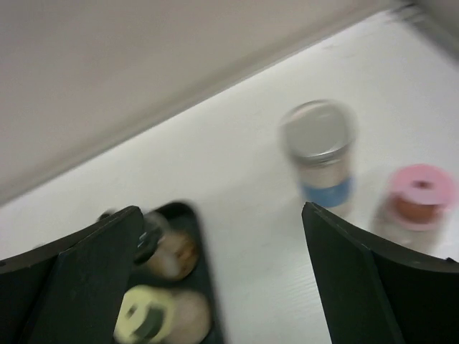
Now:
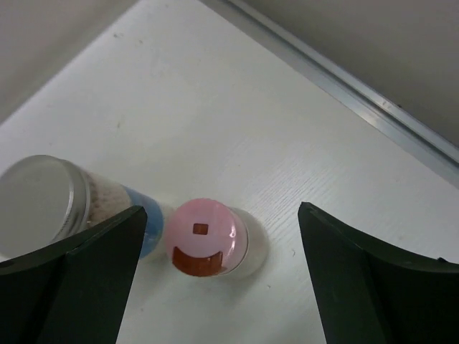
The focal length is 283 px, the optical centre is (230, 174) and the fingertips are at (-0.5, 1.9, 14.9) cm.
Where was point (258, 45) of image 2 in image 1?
out of view
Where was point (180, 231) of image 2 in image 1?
[400, 184]
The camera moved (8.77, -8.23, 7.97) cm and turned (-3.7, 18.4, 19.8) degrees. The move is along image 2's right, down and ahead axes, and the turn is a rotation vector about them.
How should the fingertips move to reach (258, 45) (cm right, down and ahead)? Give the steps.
Same point in image 1: out of view, so can't triangulate
Depth ~ 33.7 cm
Right of the camera = (x - centre x) * depth / focal length = (258 - 230) * 33.7 / 283 = 3.3 cm
Down from the camera = (y - centre y) * depth / focal length = (45 - 174) * 33.7 / 283 = -15.4 cm
From the fingertips = (right, down, depth) - fingertips = (3.3, -15.4, 33.7) - (-0.5, 1.9, 14.9) = (3.8, -17.3, 18.8) cm
Is that point where the fingertips would close? no
